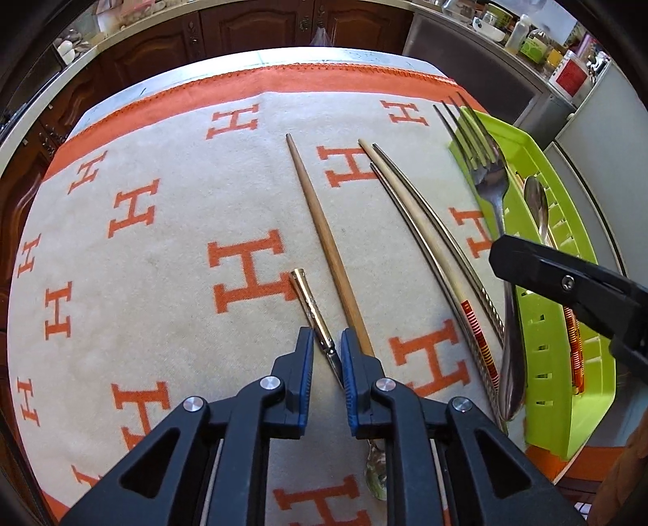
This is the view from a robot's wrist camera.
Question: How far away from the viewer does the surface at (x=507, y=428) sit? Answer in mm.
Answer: 113 millimeters

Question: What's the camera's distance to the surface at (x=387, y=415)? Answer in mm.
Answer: 69 millimeters

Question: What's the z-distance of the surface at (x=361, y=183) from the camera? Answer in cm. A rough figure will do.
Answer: 17 centimeters

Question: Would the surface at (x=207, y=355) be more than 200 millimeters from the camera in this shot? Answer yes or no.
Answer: No

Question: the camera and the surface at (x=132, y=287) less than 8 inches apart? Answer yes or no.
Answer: Yes

